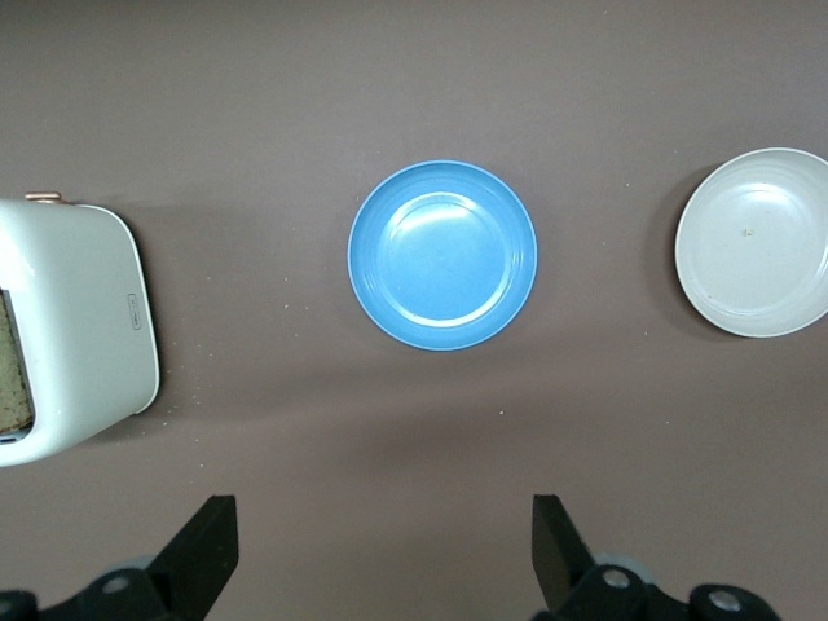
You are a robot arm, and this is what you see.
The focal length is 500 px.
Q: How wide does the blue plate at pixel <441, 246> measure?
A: roughly 19.9 centimetres
